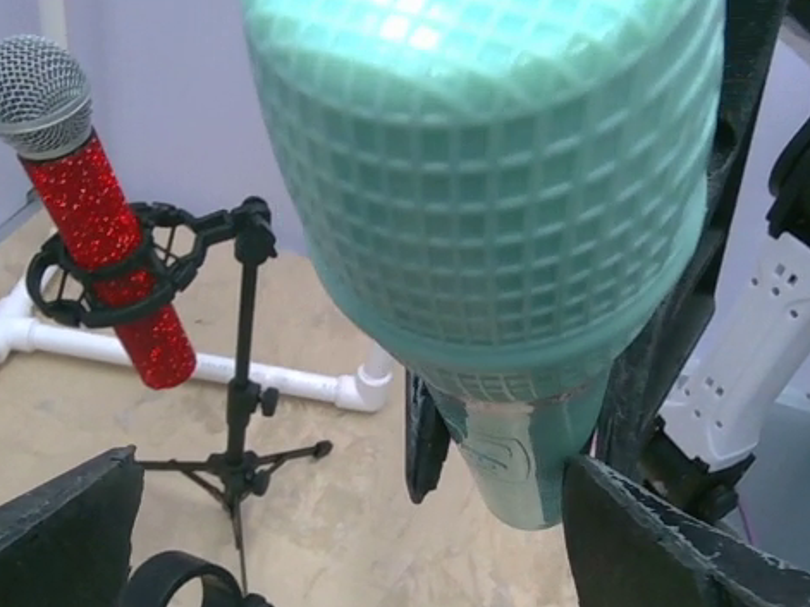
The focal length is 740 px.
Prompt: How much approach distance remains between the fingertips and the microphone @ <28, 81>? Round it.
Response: 22 centimetres

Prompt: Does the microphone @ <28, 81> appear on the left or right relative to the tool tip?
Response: left

